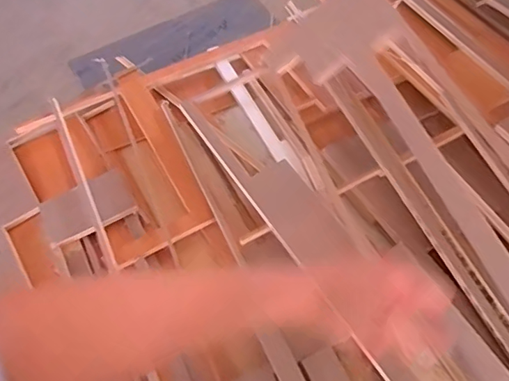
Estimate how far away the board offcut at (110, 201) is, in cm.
107.5
